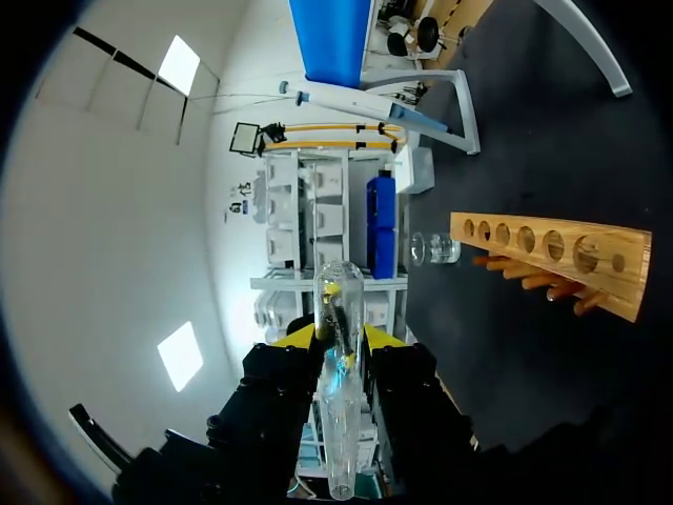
Q1. Depth to the surface at <186, 269>, please.
A1. 2.00 meters

Q2. Can you estimate how far the surface at <267, 266> is from the surface at <342, 257>?
A2. 1.03 meters

Q3. Range to the surface at <305, 210>?
A3. 2.18 meters

Q4. From the camera's viewpoint, is the surface at <240, 347> closer in than the surface at <342, 257>?
A4. no

Q5. distance from camera to the surface at <442, 359>?
A5. 0.43 meters

Q6. is the camera less than 3.5 meters away from the surface at <211, 213>
A6. yes

